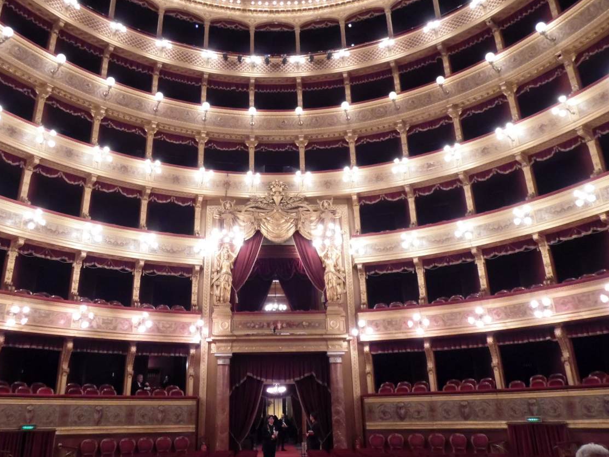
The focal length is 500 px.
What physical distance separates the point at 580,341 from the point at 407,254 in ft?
18.7

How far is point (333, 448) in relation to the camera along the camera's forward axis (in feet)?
50.1

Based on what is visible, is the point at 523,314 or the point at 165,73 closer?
the point at 523,314

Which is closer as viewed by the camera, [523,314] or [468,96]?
[523,314]

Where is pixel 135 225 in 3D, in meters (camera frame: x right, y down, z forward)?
(-6.50, -0.13, 18.84)

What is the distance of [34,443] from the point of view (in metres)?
12.5

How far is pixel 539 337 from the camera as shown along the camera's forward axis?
15.4 metres

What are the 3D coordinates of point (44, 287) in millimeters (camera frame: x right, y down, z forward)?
(-8794, 1997, 16398)

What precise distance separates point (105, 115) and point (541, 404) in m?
16.7

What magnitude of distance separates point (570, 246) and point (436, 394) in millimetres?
6376

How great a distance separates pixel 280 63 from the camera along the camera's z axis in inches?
822

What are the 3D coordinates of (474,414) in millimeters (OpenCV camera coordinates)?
(4888, 5359, 14991)

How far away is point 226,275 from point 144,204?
403 cm

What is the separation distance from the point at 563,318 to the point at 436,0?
1292 cm

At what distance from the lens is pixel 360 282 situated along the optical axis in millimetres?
18156

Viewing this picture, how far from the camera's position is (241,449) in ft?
53.1

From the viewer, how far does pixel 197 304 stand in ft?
57.1

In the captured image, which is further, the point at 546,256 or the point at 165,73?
the point at 165,73

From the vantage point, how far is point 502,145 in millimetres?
17028

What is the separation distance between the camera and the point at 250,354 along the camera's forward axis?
657 inches

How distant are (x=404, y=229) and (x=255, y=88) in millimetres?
8781
